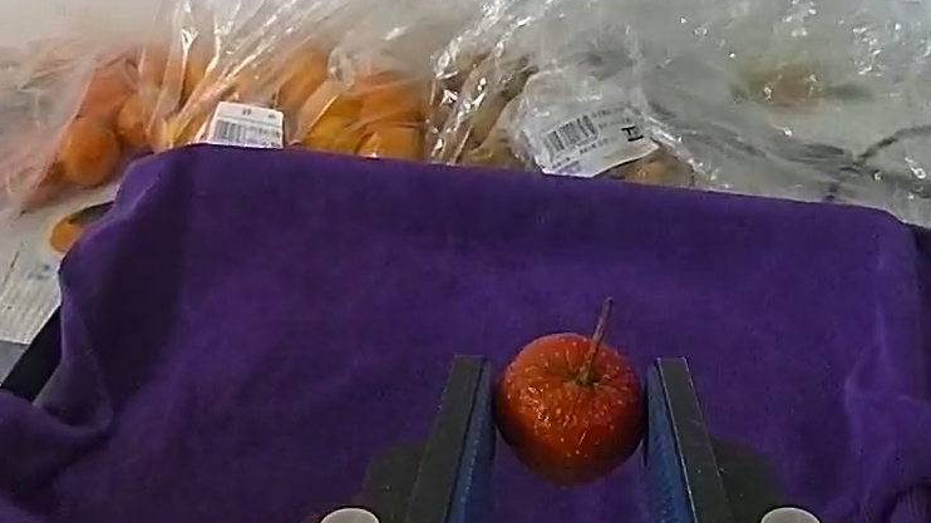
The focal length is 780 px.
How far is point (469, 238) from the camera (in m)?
0.32
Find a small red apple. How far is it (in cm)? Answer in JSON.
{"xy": [567, 406], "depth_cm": 11.0}
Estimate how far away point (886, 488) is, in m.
0.19
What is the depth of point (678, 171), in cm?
31.8
